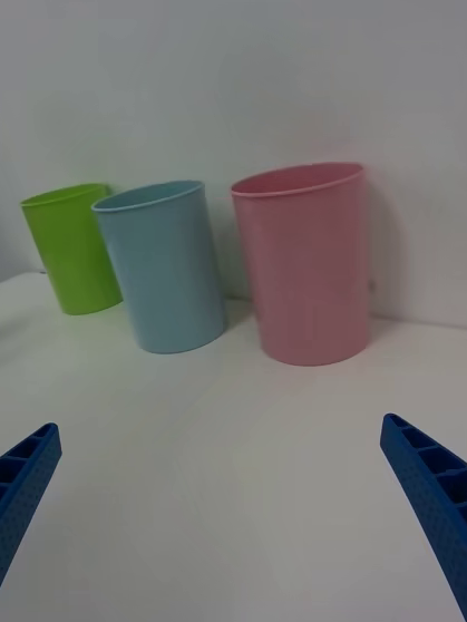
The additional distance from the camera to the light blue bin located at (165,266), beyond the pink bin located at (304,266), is 9.1 centimetres.
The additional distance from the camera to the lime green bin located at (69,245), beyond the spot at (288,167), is 17.2 centimetres.
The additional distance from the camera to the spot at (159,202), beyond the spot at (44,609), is 18.6 centimetres.
